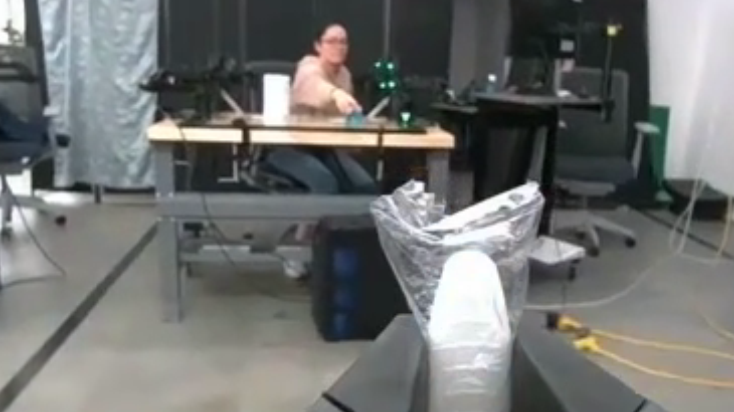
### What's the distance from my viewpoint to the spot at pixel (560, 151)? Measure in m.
about 3.77 m

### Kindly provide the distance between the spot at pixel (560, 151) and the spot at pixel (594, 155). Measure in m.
about 0.25 m

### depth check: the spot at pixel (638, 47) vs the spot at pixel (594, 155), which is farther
the spot at pixel (638, 47)

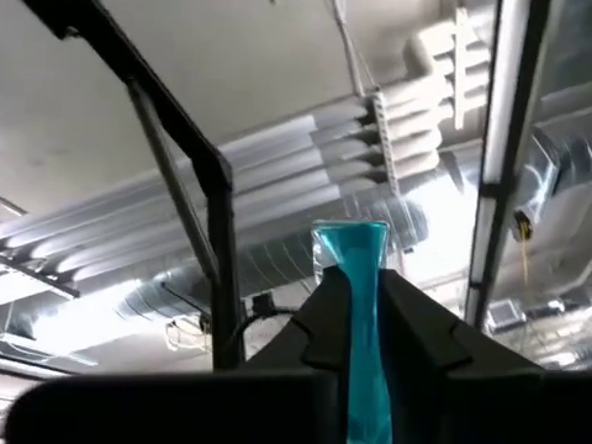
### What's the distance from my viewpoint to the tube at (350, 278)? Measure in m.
about 0.10 m

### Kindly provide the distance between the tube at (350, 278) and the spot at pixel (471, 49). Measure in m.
about 2.14 m

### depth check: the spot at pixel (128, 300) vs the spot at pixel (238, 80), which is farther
the spot at pixel (128, 300)

